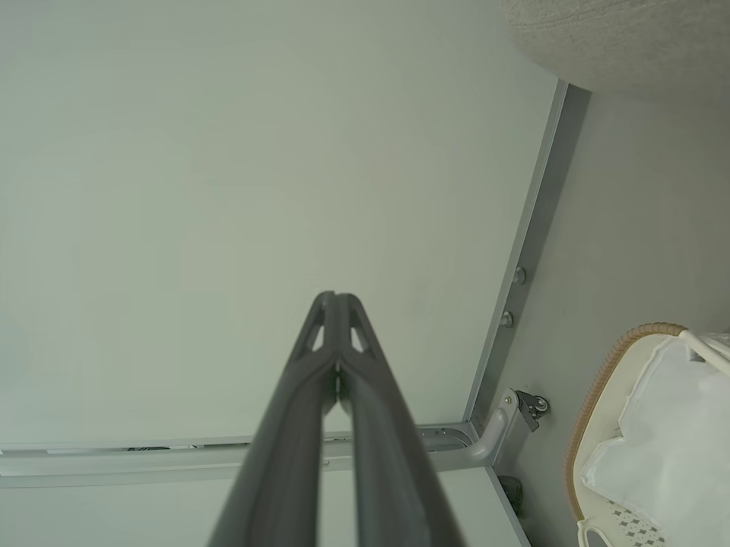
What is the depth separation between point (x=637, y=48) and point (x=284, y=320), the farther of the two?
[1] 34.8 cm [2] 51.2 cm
[2]
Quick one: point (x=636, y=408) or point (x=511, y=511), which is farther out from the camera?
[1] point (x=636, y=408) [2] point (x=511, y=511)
[2]
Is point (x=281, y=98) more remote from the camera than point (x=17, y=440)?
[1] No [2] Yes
[1]
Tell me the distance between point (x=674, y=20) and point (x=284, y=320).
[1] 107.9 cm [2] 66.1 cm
[2]
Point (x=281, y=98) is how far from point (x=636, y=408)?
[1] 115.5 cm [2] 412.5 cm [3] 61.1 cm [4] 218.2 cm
[3]
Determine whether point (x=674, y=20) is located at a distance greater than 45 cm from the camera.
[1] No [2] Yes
[1]
